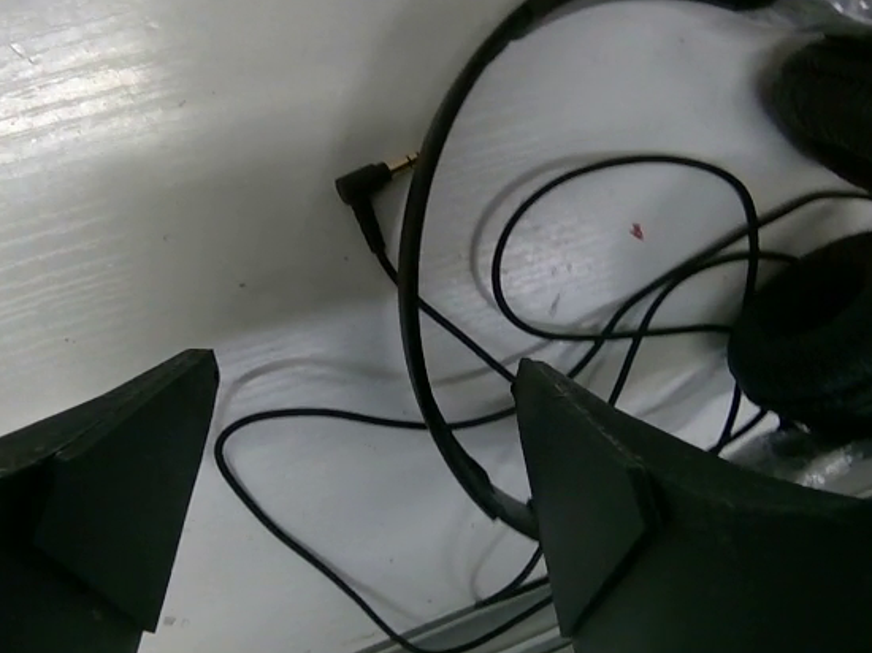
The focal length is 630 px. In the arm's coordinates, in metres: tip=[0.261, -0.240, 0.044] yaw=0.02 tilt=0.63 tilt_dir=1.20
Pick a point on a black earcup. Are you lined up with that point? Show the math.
Black earcup: at (810, 344)
Going straight down, the gripper lands at: (335, 321)
Gap right in the image: about 0.122 m
Gap up in the image: about 0.000 m
Image right, in the arm's axes = (cos(yaw), sin(yaw)) = (cos(0.02), sin(0.02)) = (1.000, 0.020)
Image up, in the arm's axes = (-sin(yaw), cos(yaw)) = (-0.020, 1.000)
Move = gap right * image right + gap up * image up = 0.122 * (1.000, 0.020) + 0.000 * (-0.020, 1.000) = (0.122, 0.002) m
New position = tip + move = (0.261, -0.240) + (0.122, 0.002) = (0.383, -0.238) m
Length of the move = sqrt(0.122^2 + 0.002^2) = 0.122 m
Lined up (within 0.02 m)? 0.122 >= 0.02, so no
